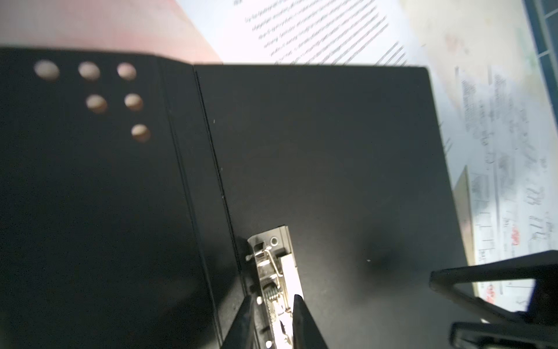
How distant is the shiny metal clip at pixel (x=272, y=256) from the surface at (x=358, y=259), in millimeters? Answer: They're about 80 mm apart.
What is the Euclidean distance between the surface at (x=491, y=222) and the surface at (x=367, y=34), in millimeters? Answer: Somewhere around 262 mm.
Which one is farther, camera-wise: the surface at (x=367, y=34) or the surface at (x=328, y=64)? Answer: I think the surface at (x=367, y=34).
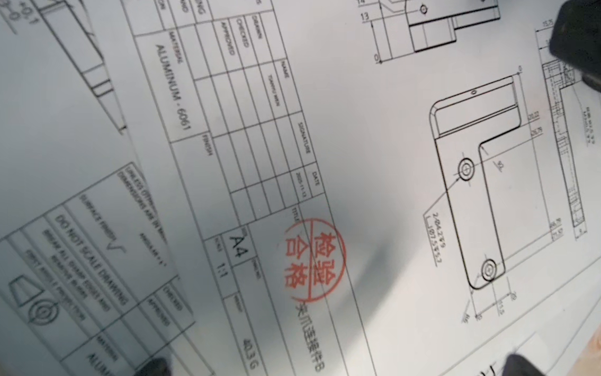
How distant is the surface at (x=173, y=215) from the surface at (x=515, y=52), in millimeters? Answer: They're about 141 mm apart.
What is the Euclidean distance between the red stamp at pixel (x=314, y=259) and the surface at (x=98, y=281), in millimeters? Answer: Somewhere around 58 mm.
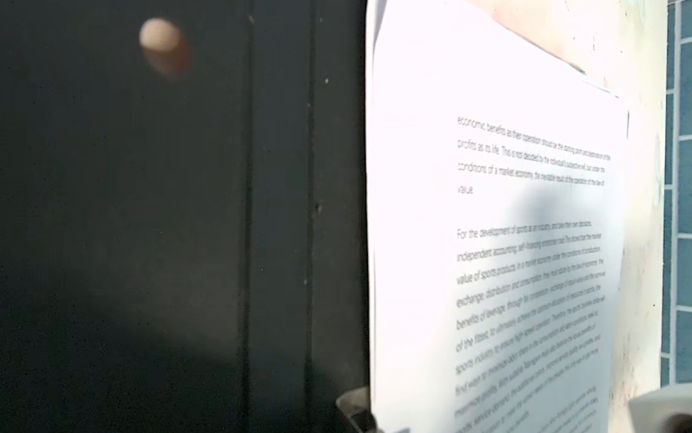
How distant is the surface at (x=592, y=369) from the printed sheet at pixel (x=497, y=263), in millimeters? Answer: They're about 150 mm apart.
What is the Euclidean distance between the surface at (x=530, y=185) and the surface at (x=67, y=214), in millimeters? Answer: Somewhere around 172 mm.
